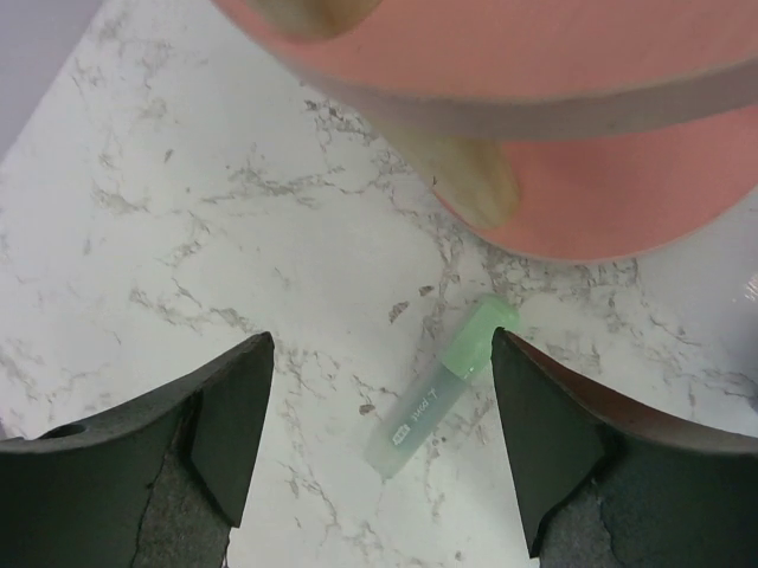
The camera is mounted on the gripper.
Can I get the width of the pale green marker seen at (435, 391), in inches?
0.8 in
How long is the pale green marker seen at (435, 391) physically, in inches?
4.6 in
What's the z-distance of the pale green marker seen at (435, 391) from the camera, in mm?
248 mm
